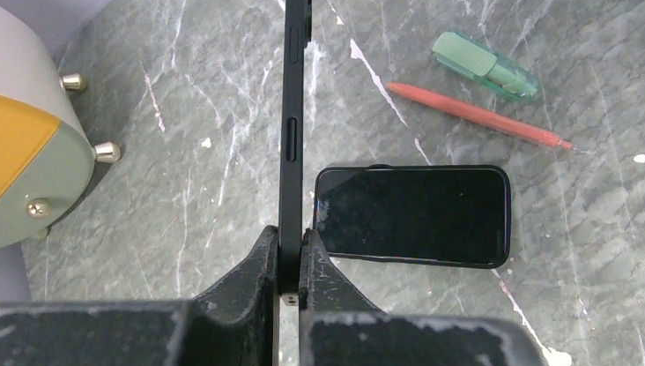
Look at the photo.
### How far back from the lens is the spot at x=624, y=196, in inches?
10.1 inches

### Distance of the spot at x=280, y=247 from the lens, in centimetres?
11.7 centimetres

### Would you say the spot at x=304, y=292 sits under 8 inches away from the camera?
yes

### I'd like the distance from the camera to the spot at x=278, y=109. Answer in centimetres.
37.2 centimetres

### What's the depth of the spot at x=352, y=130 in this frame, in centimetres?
33.8 centimetres

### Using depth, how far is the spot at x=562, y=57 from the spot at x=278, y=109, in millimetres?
237 millimetres

